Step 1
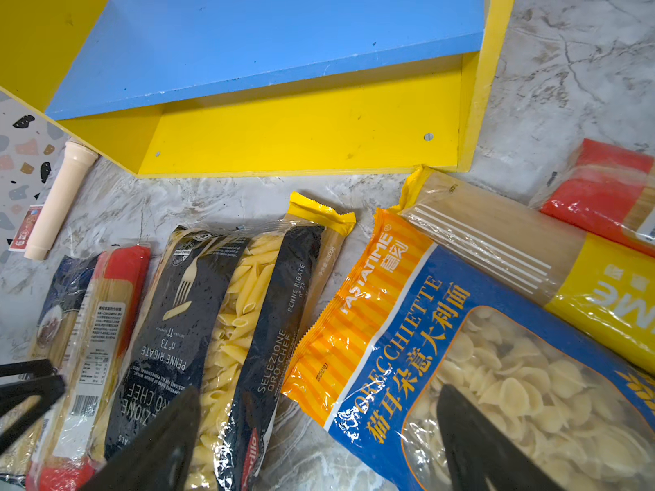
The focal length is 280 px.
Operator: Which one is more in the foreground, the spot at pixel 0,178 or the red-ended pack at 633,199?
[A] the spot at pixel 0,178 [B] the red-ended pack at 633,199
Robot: [B]
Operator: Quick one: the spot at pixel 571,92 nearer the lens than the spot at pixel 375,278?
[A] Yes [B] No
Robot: [B]
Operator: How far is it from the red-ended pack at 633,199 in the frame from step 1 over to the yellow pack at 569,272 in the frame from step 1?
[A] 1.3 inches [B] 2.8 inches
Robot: [B]
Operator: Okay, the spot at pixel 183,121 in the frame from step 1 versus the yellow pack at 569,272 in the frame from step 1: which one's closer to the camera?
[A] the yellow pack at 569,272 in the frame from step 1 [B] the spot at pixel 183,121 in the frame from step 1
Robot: [A]
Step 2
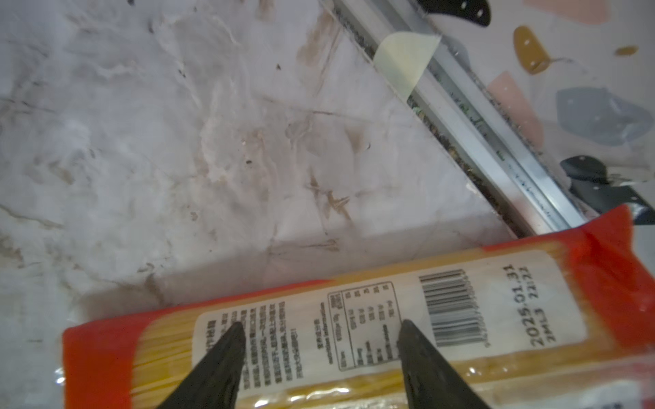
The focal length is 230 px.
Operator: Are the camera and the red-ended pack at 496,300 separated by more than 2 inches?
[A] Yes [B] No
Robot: [A]
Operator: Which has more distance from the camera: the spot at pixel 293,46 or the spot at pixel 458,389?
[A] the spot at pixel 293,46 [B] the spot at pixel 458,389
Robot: [A]
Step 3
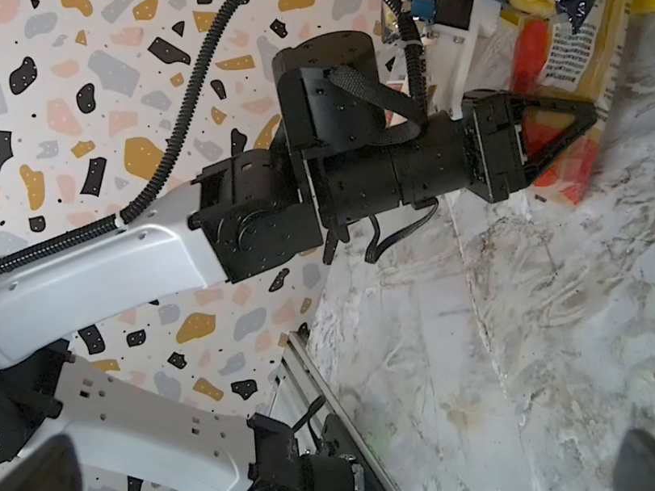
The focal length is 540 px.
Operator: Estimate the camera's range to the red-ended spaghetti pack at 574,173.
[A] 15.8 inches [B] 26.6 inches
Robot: [A]
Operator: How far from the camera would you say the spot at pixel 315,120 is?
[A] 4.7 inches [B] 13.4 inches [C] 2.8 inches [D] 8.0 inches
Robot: [B]
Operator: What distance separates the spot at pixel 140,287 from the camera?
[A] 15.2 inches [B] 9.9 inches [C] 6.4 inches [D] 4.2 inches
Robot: [A]
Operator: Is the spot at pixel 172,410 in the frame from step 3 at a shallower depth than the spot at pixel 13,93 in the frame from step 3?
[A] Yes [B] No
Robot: [A]
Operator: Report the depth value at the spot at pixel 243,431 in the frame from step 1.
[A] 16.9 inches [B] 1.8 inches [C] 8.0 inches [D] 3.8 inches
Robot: [C]
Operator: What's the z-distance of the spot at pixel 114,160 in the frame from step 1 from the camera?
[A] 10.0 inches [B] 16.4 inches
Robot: [B]
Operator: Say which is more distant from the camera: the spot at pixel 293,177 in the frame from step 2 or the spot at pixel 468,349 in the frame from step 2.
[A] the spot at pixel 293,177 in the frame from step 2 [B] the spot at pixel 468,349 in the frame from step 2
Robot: [A]
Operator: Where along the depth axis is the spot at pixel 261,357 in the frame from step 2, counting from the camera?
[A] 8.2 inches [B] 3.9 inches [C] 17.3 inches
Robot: [B]
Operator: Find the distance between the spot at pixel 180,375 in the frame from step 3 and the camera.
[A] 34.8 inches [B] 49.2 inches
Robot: [A]
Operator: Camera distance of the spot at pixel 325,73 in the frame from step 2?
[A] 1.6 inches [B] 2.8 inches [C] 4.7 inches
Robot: [C]
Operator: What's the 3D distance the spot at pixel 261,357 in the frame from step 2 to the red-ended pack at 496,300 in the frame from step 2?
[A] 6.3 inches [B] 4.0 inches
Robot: [B]
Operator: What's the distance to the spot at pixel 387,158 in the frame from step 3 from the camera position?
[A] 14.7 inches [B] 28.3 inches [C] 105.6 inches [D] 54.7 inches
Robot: [A]
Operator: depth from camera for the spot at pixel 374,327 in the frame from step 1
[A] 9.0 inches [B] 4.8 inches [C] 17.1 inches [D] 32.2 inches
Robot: [A]
